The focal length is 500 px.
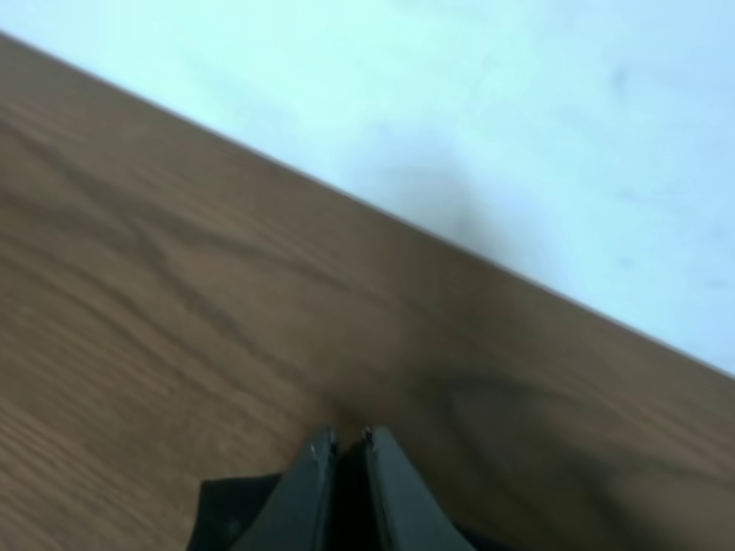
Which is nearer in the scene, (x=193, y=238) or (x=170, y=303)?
(x=170, y=303)

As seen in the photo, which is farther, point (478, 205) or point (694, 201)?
point (478, 205)

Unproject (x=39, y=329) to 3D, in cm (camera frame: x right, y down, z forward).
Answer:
(-16.9, 2.8, 24.9)

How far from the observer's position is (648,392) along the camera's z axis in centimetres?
28.9

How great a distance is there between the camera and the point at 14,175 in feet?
1.00

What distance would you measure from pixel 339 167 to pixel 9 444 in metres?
0.23

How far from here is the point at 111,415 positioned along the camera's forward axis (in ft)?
0.76

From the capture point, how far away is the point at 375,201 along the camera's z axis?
0.34 metres

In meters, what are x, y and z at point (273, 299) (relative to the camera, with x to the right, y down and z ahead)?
(-0.054, 0.014, 0.284)

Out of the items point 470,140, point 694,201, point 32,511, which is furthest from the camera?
point 470,140

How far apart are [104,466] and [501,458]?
0.19 m

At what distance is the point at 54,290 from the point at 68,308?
0.050ft

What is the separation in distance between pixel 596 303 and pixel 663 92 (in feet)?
0.46

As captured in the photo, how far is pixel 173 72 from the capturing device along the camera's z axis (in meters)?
0.34

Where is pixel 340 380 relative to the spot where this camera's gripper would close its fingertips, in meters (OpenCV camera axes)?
(-0.010, 0.021, 0.167)

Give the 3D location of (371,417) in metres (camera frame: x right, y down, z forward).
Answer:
(0.002, 0.072, 0.253)

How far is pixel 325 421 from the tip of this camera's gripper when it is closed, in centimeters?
15.9

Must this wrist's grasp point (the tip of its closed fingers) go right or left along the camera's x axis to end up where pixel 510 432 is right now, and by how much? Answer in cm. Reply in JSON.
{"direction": "right", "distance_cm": 7.8}

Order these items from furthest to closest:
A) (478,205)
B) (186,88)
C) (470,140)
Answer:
(186,88) → (478,205) → (470,140)

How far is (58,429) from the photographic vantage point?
224 mm

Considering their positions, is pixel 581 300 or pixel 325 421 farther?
pixel 581 300

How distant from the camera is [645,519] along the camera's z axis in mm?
247

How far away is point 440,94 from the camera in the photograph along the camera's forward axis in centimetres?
25.3

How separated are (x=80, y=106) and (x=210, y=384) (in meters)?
0.24

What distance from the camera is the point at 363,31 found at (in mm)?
248

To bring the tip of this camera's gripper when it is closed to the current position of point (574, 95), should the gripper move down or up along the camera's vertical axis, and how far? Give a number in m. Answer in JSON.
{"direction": "up", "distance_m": 0.113}

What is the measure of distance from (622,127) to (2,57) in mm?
433
